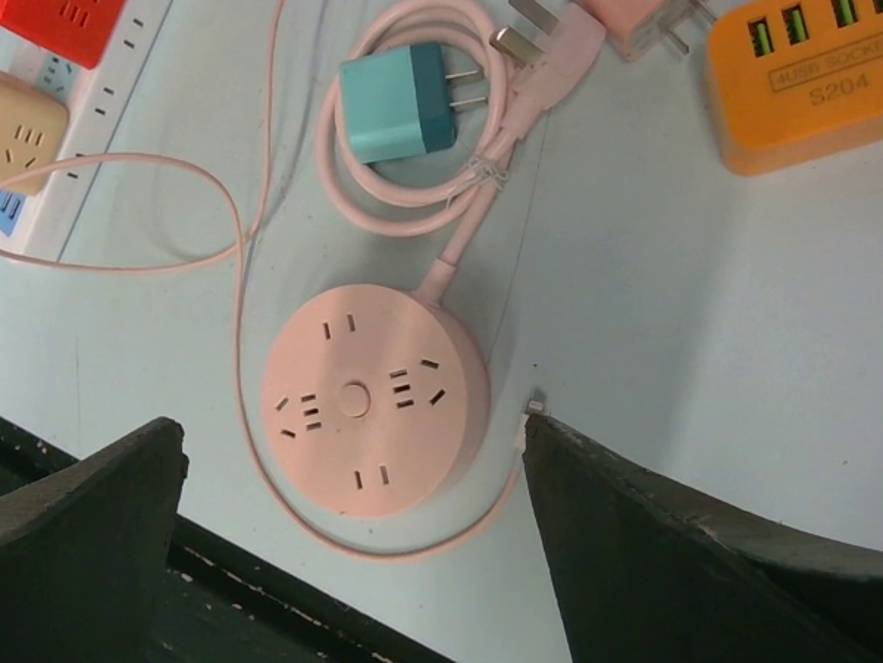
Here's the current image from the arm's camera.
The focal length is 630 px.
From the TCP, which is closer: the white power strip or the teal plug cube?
teal plug cube
